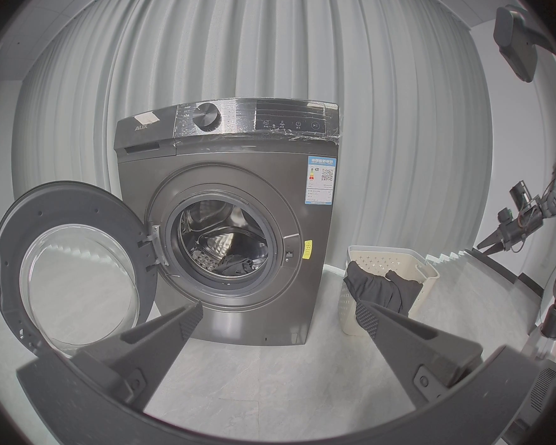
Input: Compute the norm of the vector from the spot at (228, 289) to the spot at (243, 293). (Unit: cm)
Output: roughly 4.9 cm
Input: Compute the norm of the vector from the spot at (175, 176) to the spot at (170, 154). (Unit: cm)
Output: roughly 5.5 cm
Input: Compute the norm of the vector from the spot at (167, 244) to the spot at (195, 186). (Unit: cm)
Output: roughly 19.9 cm
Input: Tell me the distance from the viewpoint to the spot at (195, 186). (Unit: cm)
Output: roughly 37.3 cm
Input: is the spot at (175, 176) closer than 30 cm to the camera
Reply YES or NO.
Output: NO
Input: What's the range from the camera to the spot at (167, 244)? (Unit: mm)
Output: roughly 420 mm
